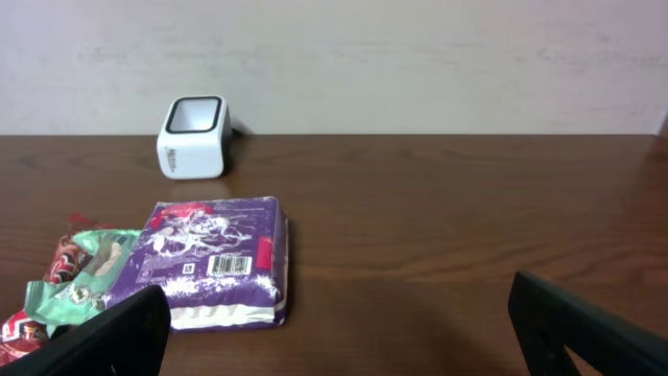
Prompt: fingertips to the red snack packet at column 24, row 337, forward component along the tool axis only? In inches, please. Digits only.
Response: 3.9

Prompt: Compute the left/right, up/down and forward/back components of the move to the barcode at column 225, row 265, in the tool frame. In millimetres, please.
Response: left 80, down 88, forward 134

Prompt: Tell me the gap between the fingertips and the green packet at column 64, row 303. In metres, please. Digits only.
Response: 0.255

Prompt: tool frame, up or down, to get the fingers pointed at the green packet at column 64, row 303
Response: down

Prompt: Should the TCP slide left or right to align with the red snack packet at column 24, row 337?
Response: left

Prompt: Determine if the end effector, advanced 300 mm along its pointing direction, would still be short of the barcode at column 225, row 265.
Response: no

